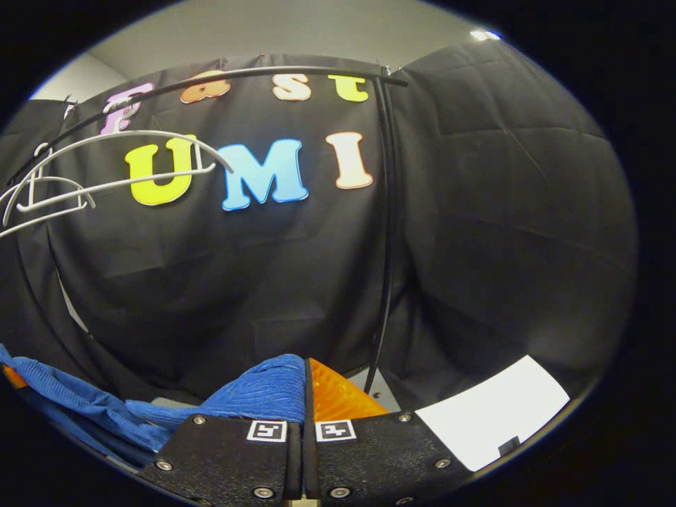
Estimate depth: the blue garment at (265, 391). Approx. 9.7 cm.
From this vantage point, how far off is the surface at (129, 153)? Approx. 51.7 cm.
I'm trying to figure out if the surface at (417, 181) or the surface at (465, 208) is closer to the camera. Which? The surface at (465, 208).
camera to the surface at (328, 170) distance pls Approx. 88.2 cm.
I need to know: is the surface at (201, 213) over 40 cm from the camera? Yes.
